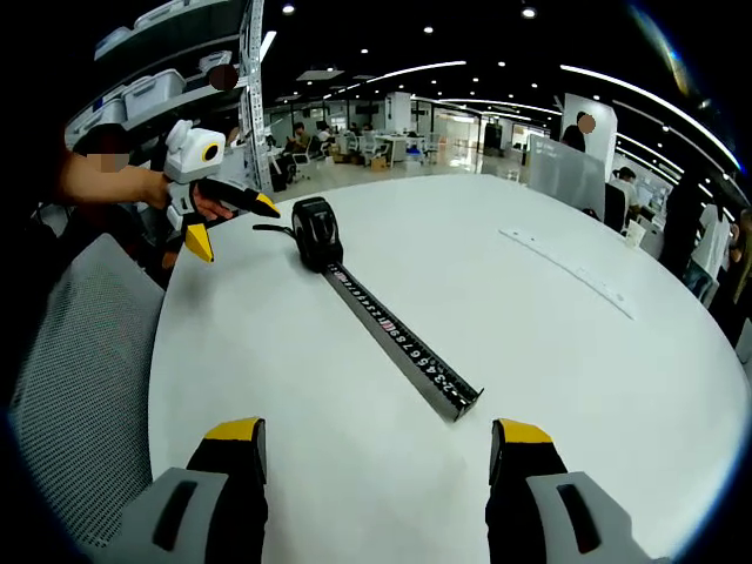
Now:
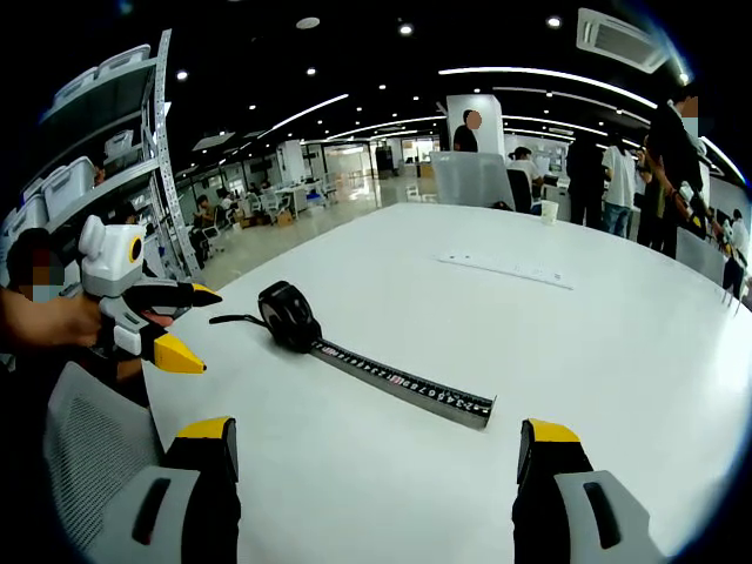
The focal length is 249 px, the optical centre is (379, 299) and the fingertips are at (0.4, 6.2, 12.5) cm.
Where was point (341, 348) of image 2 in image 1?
[352, 277]
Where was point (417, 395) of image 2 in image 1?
[399, 350]
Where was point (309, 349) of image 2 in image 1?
[324, 270]
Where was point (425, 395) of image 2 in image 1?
[407, 354]
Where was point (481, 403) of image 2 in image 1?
[463, 390]
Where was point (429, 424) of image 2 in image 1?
[401, 390]
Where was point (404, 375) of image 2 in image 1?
[398, 324]
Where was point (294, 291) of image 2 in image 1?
[324, 206]
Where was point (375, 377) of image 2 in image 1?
[368, 315]
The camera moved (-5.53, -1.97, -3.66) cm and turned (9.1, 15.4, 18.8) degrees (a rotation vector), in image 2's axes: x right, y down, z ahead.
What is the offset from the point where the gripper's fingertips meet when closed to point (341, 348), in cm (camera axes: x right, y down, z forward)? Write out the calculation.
Same point in image 1: (352, 277)
Lens distortion: small
Without the rotation = (352, 277) rotated by (-9.1, -15.4, -18.8) degrees = (282, 338)
Parallax in x = 282 − 341 = -59 px
Pixels from centre = 282 − 379 = -97 px
Depth = (focal length × move right − pixels from centre × move ahead) ÷ parallax = (249 × (-5.53) − (-97) × (-3.66)) ÷ (-59) = (-1376.97 − 355.02) ÷ (-59) = -1731.99 ÷ (-59) = 29.4 cm
Right of the camera = (x − centre x) × depth ÷ focal length = (341 − 379) × 29.4 ÷ 249 = -4.5 cm
Down from the camera = (y − centre y) × depth ÷ focal length = (348 − 299) × 29.4 ÷ 249 = 5.8 cm
Offset = (right, down, depth) − fingertips = (-4.5, 5.8, 29.4) − (0.4, 6.2, 12.5) = (-4.9, -0.4, 16.9) cm
If I closed now, would that point be between the fingertips? no
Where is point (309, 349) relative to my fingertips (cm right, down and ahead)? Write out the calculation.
Same point in image 1: (324, 270)
Lens distortion: small
Without the rotation = (324, 270) rotated by (-9.1, -15.4, -18.8) degrees = (248, 341)
Parallax in x = 248 − 309 = -61 px
Pixels from centre = 248 − 379 = -131 px
Depth = (focal length × move right − pixels from centre × move ahead) ÷ parallax = (249 × (-5.53) − (-131) × (-3.66)) ÷ (-61) = (-1376.97 − 479.46) ÷ (-61) = -1856.43 ÷ (-61) = 30.4 cm
Right of the camera ≈ -8.9 cm
Down from the camera ≈ 6.3 cm
Offset = (right, down, depth) − fingertips = (-8.9, 6.3, 30.4) − (0.4, 6.2, 12.5) = (-9.3, 0.1, 17.9) cm
If I closed now, would that point be between the fingertips? no
